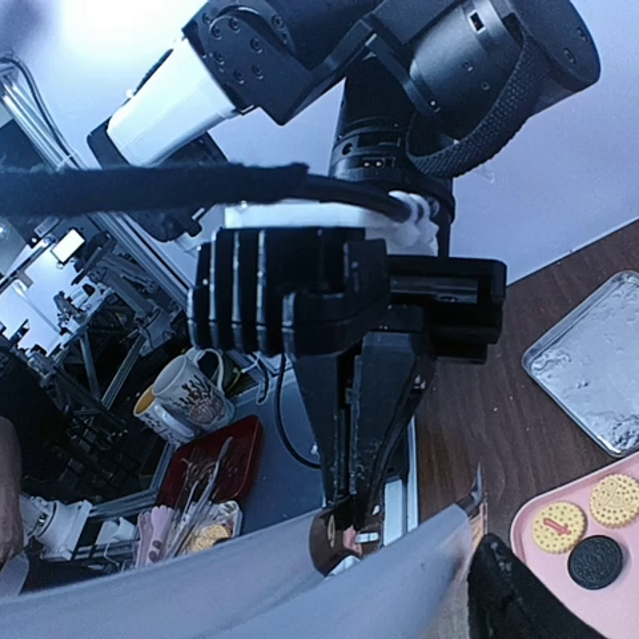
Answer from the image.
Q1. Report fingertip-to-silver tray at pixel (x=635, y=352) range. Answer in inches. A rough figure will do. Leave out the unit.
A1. 17

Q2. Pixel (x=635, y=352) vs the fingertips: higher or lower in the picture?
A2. higher

